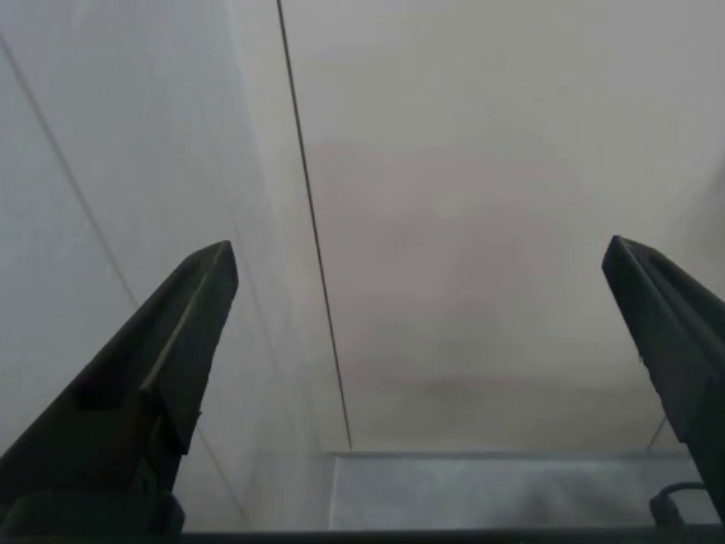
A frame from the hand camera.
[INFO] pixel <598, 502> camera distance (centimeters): 68.4
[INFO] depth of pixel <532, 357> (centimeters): 51.7
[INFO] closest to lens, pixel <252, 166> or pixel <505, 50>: pixel <505, 50>
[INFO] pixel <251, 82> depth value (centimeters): 33.8
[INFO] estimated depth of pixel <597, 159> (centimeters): 36.3
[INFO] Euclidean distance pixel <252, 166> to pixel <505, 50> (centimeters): 19.4
